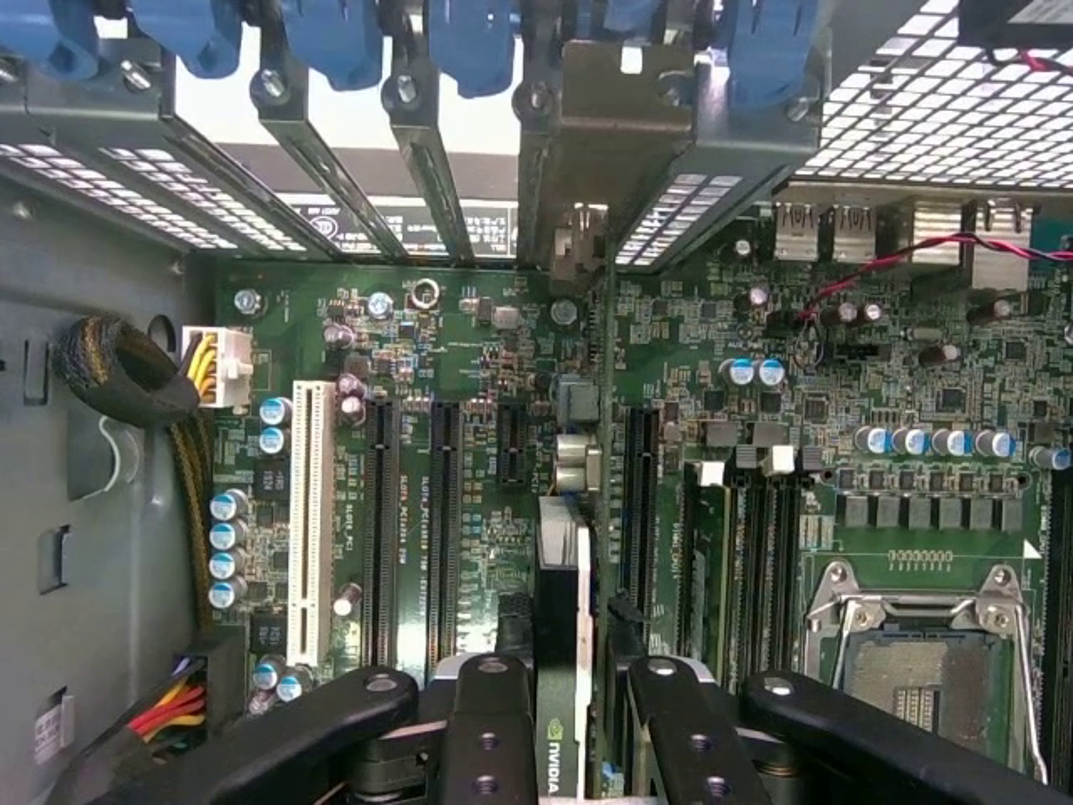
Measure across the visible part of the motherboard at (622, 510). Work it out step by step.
Physical span ≈ 27.2 cm
Endpoints: (214, 527), (1053, 494)
Span in the image = √((1053 − 214)² + (527 − 494)²) = 840 px
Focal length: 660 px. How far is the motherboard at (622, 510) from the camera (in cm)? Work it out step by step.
Depth = focal length × physical span / span in the image = 660 × 27.2 / 840 = 21.4 cm
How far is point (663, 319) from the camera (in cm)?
21.3
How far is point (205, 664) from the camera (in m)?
0.188
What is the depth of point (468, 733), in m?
0.085
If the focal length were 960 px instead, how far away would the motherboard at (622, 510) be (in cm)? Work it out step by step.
Depth = focal length × physical span / span in the image = 960 × 27.2 / 840 = 31.1 cm
